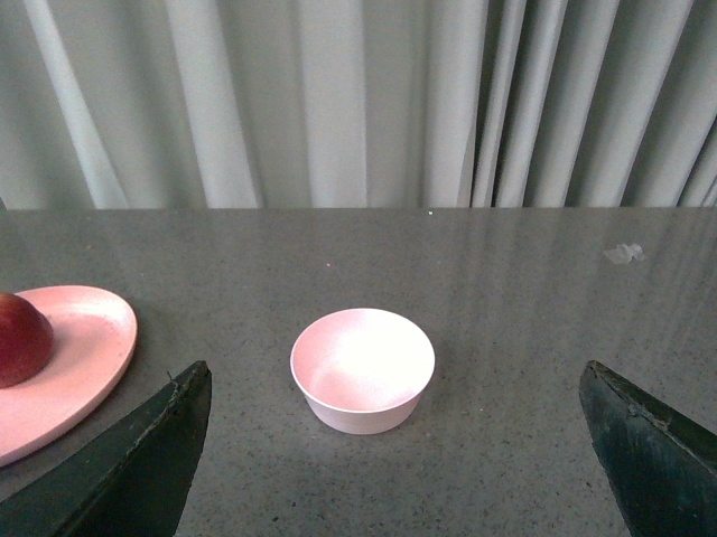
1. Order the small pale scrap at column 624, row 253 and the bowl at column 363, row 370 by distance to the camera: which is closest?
the bowl
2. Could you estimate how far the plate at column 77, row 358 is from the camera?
roughly 43.0cm
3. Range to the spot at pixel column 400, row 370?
roughly 41.9cm
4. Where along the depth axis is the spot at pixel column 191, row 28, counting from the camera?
roughly 57.6cm
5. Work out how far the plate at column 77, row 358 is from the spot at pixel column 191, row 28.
roughly 43.2cm
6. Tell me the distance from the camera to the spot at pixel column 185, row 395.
roughly 8.5cm
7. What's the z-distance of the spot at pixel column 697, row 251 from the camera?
roughly 61.1cm
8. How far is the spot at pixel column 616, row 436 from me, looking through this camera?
roughly 8.7cm
